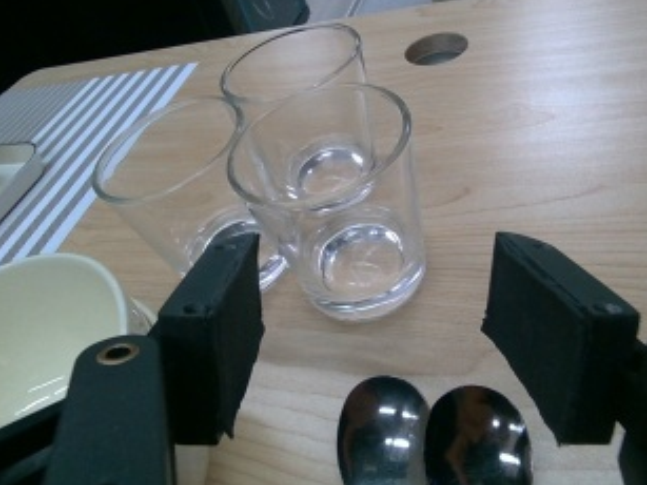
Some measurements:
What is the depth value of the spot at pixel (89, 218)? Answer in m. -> 0.342 m.
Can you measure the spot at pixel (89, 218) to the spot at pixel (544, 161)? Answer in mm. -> My estimate is 311 mm.
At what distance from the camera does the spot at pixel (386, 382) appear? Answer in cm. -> It's roughly 17.1 cm from the lens.
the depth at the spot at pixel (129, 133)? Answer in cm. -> Around 22.8 cm.
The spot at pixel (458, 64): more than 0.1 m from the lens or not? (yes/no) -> Yes.
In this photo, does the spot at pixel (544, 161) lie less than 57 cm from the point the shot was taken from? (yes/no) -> Yes.
